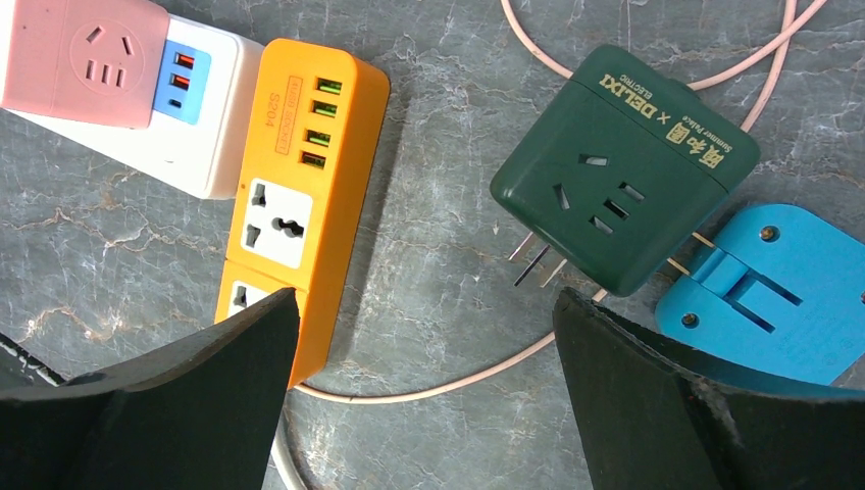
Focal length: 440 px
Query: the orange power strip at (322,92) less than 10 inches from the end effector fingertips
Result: yep
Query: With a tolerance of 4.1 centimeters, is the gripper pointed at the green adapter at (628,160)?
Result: nope
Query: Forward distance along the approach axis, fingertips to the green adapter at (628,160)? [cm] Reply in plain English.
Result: Projected onto the approach axis, the distance from the fingertips to the green adapter at (628,160) comes to 1.7 centimeters.
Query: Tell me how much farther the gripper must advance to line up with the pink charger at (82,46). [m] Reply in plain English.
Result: In the gripper's forward direction, the gap from the tips to the pink charger at (82,46) measures 0.093 meters.
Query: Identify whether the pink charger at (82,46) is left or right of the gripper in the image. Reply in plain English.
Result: With the gripper as reference, the pink charger at (82,46) sits to the left.
